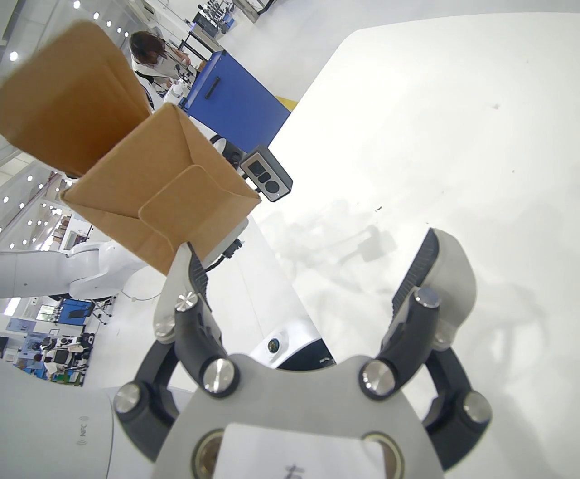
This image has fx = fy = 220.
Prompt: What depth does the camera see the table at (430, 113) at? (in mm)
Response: 351 millimetres

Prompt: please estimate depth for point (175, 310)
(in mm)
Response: 83 millimetres

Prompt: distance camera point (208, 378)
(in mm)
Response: 55 millimetres

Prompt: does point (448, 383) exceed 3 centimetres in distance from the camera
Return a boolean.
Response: true

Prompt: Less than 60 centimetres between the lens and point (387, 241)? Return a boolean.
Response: true

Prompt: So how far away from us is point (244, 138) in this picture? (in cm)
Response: 147.6 centimetres

